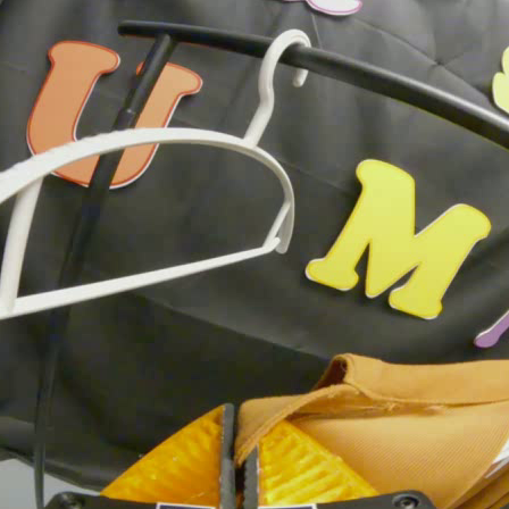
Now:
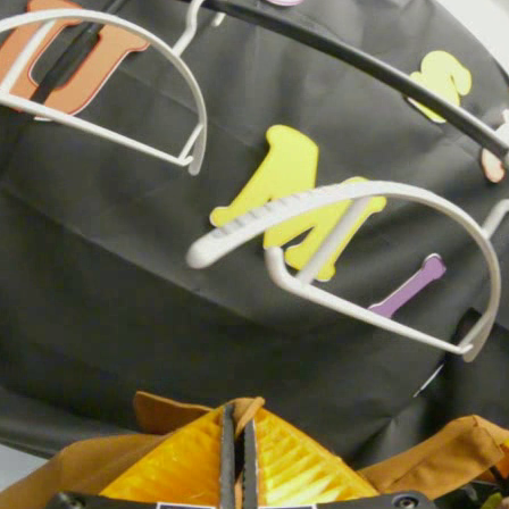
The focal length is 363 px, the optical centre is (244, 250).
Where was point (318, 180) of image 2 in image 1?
[418, 213]
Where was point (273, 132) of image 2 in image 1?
[362, 169]
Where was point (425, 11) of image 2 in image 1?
[488, 1]
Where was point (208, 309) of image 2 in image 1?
[312, 362]
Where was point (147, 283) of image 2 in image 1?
[247, 344]
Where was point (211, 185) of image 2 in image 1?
[303, 238]
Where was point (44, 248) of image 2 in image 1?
[132, 318]
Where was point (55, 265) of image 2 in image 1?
[145, 334]
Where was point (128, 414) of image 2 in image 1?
hidden
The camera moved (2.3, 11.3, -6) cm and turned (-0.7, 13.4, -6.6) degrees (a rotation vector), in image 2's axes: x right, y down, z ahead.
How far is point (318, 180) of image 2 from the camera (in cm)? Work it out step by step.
Match in image 1: (418, 213)
Lens distortion: too large to triangulate
Depth by eye ≈ 74.3 cm
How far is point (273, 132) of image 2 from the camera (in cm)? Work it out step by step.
Match in image 1: (362, 169)
Lens distortion: too large to triangulate
Depth by eye ≈ 67.9 cm
